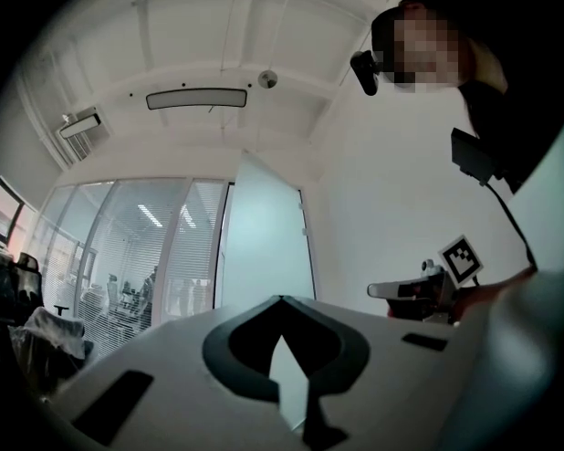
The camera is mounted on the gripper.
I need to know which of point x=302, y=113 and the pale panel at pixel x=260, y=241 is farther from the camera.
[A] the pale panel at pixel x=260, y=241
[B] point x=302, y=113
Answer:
B
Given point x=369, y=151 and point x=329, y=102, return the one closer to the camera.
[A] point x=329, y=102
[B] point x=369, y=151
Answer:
B
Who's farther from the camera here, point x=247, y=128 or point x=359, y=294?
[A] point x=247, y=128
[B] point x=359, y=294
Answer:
A
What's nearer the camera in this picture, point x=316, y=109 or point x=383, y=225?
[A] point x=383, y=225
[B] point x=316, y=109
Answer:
A
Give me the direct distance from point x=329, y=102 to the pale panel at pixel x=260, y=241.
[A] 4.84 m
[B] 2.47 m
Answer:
B
